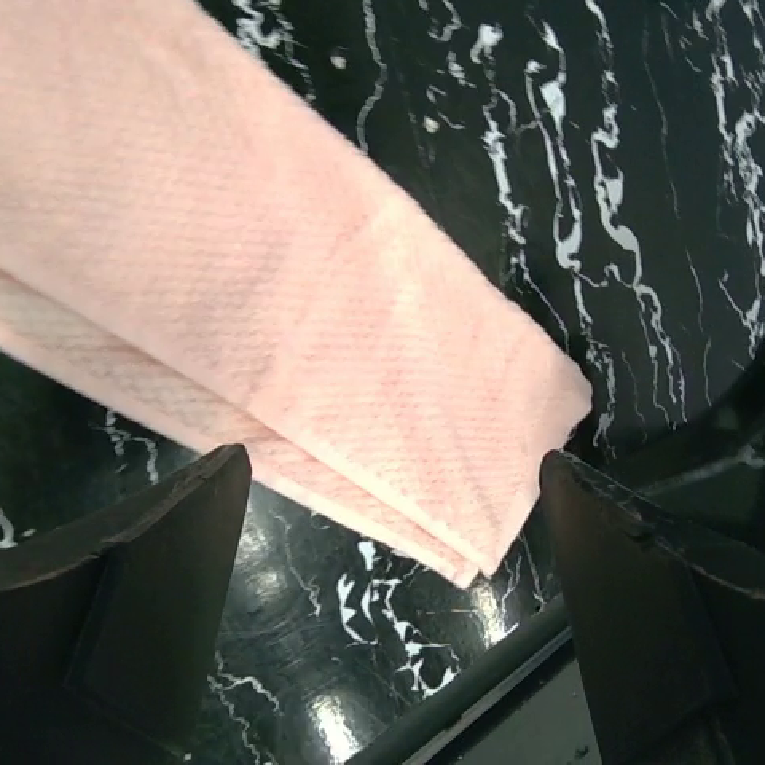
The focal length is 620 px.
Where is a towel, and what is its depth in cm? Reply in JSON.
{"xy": [121, 206], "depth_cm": 20.5}
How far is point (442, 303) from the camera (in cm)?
27.6
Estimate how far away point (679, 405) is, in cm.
39.2
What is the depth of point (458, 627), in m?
0.31
